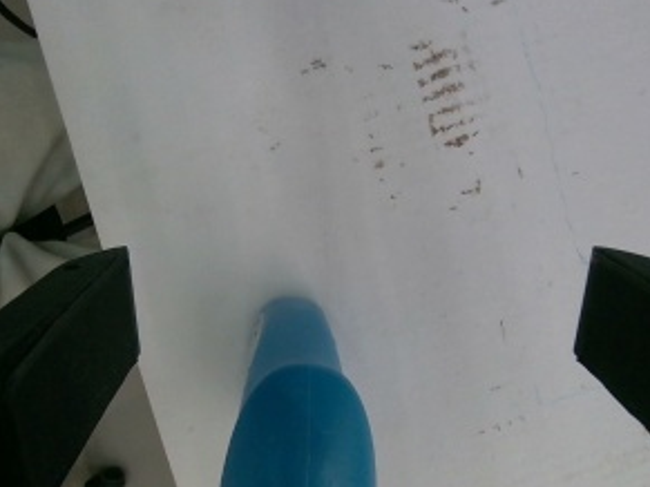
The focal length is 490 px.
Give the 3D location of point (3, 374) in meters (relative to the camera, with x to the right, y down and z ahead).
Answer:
(-0.040, 0.016, 0.059)

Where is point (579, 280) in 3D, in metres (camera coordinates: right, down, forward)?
(0.173, 0.025, 0.335)

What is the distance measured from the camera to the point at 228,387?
1.034 feet

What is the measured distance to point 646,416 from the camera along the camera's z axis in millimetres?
83

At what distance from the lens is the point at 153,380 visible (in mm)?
310

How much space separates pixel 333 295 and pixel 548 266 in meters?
0.15

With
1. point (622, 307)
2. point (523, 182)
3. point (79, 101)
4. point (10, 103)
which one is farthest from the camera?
point (10, 103)

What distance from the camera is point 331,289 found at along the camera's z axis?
318 millimetres

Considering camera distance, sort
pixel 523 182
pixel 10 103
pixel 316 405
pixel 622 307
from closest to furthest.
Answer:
pixel 622 307 < pixel 316 405 < pixel 523 182 < pixel 10 103

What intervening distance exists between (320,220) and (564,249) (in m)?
0.17

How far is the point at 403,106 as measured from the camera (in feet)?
1.03

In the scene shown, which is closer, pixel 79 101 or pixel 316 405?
pixel 316 405

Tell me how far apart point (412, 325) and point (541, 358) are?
9.4cm

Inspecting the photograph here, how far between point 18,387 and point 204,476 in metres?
0.29

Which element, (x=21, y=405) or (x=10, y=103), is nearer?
(x=21, y=405)

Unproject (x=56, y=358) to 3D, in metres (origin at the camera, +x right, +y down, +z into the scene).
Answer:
(-0.038, 0.016, 0.068)

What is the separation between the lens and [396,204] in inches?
12.53

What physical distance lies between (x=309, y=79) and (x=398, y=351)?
187mm

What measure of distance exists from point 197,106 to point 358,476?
235mm

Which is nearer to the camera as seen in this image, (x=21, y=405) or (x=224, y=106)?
(x=21, y=405)

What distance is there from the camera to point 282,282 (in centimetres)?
31.4

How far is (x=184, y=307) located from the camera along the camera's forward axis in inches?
12.15

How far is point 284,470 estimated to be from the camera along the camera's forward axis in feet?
0.48
